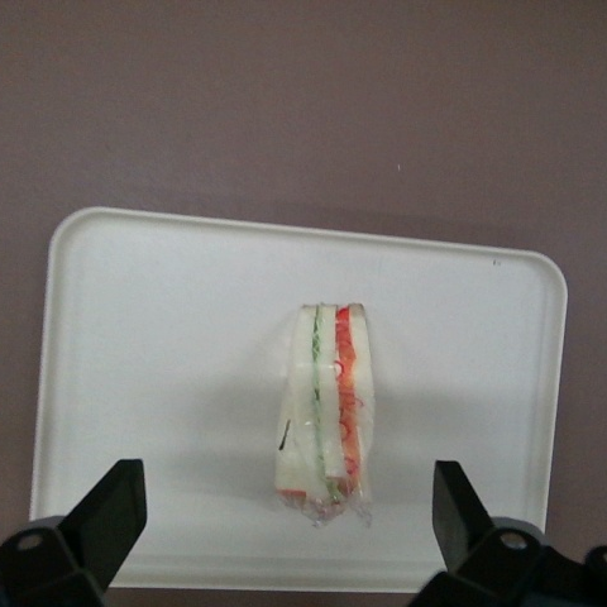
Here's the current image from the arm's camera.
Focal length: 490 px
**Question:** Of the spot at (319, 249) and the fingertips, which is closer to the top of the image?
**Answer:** The spot at (319, 249) is closer to the top edge than the fingertips.

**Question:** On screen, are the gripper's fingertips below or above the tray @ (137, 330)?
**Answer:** In the picture, the gripper's fingertips are below the tray @ (137, 330).

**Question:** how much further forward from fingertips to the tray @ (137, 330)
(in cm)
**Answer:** Looks like 18.7 centimeters.

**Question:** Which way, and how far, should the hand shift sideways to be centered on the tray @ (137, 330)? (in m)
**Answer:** 0.123 meters to the left.

